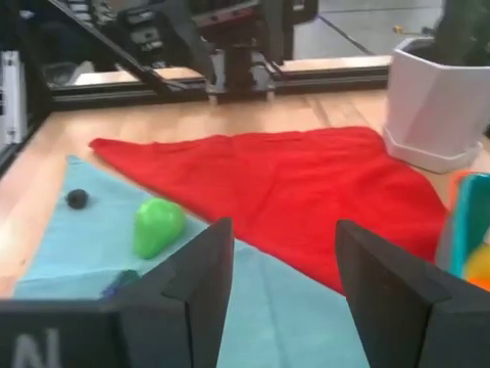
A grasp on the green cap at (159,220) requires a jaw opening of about 0.047 metres.
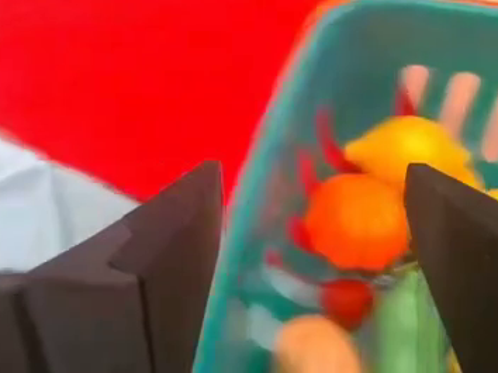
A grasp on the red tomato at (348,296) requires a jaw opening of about 0.026 metres.
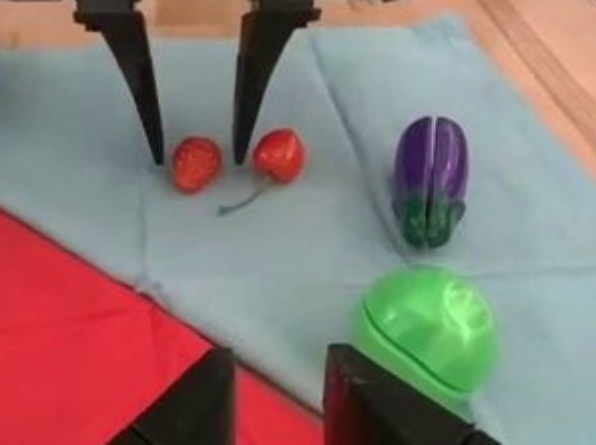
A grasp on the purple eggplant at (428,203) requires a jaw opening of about 0.031 metres.
